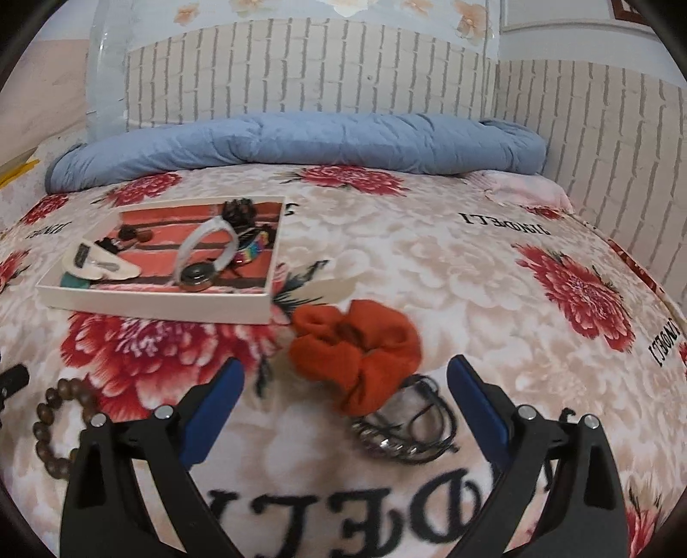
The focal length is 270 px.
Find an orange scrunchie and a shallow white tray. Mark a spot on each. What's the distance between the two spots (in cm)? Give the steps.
Orange scrunchie: pixel (357, 344), depth ≈ 16.3 cm
Shallow white tray: pixel (150, 307), depth ≈ 19.0 cm
Offset across the image ≈ 18.2 cm
Depth offset = 19.0 − 16.3 = 2.7 cm
Distance = √(offset across the image² + depth offset²) = √(18.2² + 2.7²) = 18.4 cm
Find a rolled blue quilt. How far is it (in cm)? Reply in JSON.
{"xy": [301, 142], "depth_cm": 66.0}
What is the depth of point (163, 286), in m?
0.238
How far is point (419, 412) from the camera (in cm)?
15.8
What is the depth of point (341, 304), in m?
0.250
